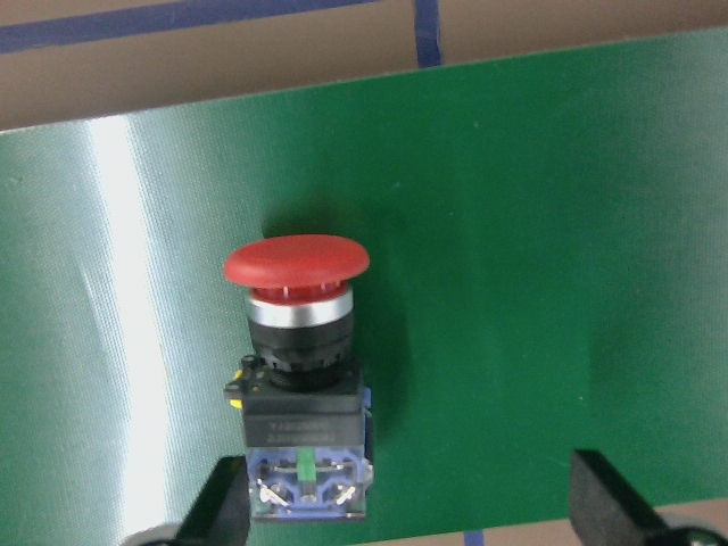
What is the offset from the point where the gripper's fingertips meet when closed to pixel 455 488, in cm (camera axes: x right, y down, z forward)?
(1.7, 1.2, 1.4)

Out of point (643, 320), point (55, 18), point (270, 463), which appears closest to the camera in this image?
point (270, 463)

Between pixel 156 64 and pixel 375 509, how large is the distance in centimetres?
18.7

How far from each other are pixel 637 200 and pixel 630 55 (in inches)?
1.62

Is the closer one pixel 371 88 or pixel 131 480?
pixel 371 88

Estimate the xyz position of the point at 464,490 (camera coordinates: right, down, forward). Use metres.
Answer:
(0.031, 0.073, 0.174)

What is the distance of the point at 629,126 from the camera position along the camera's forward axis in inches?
5.93

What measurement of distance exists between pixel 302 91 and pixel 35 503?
16.3 cm

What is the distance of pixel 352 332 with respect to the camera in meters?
0.15

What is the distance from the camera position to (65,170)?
0.500 ft

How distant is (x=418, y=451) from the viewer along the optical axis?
17.2 cm

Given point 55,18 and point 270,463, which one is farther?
point 55,18

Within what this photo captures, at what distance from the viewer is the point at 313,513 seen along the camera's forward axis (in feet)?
0.48

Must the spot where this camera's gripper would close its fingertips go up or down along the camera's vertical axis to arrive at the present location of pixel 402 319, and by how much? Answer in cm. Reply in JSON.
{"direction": "up", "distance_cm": 4.5}

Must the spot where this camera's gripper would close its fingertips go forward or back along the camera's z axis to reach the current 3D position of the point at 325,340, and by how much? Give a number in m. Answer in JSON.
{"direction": "back", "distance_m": 0.020}

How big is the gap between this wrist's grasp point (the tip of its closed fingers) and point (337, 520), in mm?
26

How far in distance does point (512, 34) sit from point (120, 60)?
15.7 centimetres

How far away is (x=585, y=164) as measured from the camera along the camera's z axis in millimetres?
153

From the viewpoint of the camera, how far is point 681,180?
15.4 centimetres

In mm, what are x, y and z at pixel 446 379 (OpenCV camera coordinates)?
(24, 35, 168)

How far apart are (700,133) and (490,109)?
0.202 feet

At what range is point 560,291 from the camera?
0.529ft

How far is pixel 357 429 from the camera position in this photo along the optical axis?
14.1 cm

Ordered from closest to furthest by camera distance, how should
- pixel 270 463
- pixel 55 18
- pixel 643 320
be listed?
1. pixel 270 463
2. pixel 643 320
3. pixel 55 18

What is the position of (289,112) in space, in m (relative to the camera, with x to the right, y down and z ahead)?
(-0.023, -0.045, 0.149)

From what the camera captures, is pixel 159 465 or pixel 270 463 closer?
pixel 270 463
